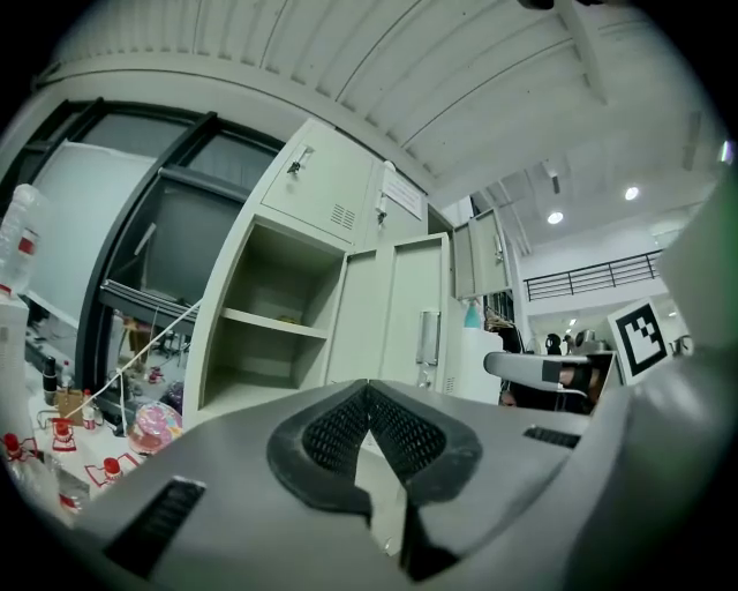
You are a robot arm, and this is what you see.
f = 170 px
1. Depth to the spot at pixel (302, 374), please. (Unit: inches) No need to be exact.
21in
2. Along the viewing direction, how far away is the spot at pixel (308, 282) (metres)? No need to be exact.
0.78m
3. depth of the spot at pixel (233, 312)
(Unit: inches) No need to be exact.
13in
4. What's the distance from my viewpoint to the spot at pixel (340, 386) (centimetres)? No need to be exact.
10cm
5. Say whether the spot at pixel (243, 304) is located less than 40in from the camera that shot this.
Yes
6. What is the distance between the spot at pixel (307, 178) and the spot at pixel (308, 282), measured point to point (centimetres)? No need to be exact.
47cm
